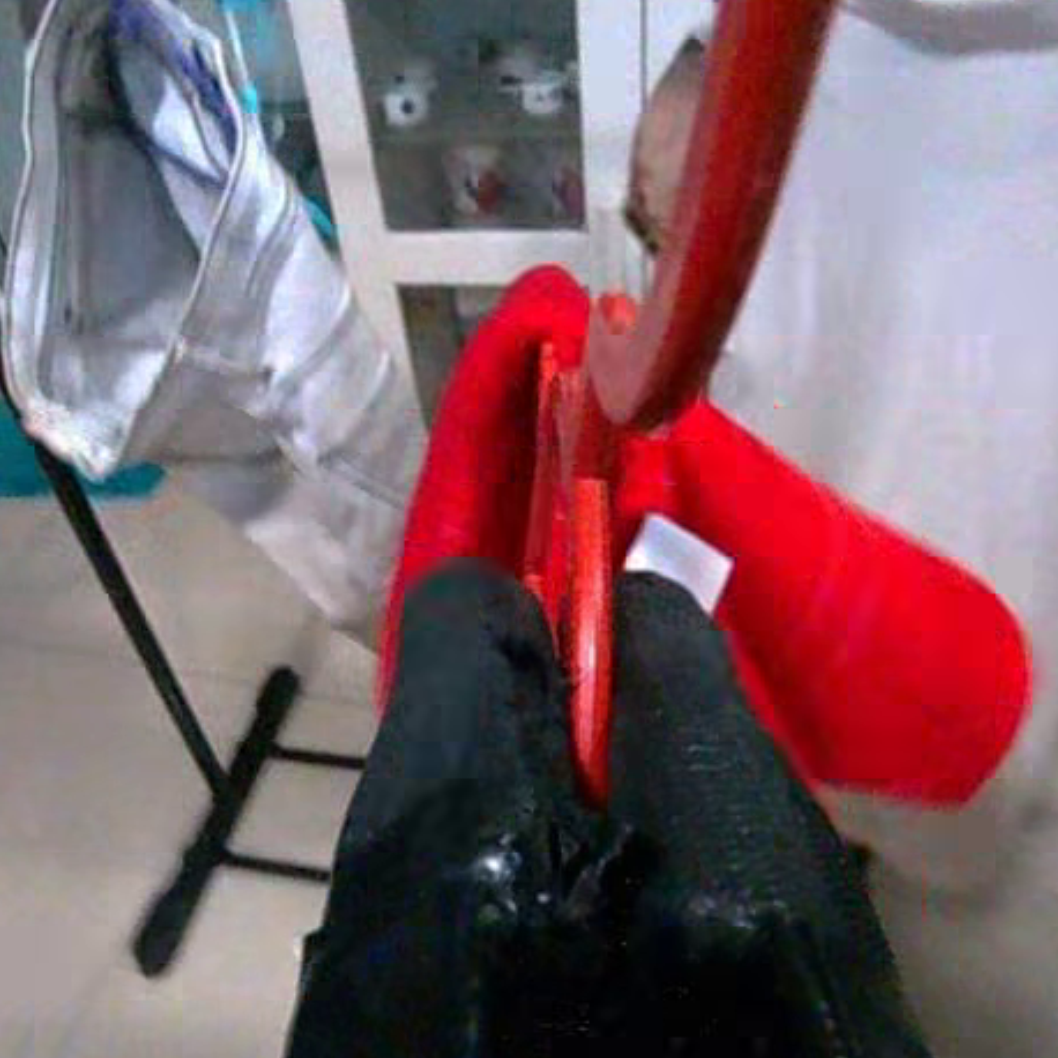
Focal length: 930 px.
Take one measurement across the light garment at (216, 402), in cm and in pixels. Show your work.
True size ~ 36.7 cm
Opposite edges: (30, 55), (331, 617)
Size in the image = sqrt((331 - 30)**2 + (617 - 55)**2) = 638 px
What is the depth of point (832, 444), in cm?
56.0
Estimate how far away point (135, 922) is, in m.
0.910
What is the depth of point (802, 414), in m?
0.569
